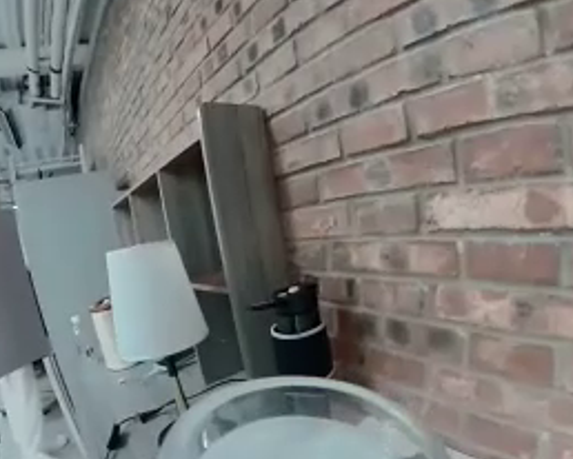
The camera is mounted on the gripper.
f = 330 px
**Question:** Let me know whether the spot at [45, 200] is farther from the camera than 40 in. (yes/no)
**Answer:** yes

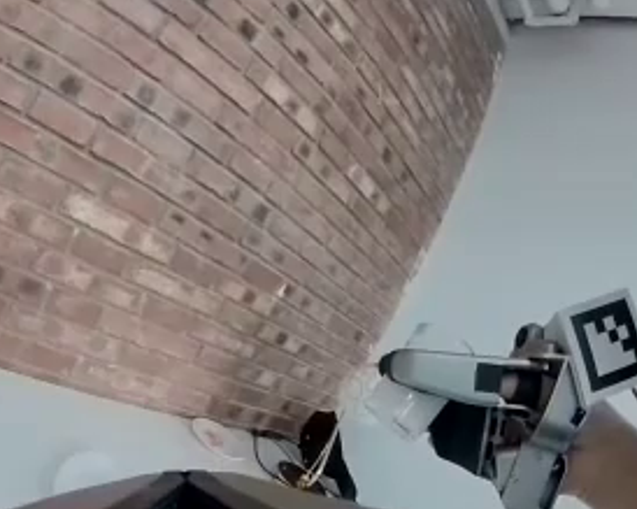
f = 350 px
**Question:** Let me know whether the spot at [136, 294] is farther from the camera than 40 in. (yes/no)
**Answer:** no

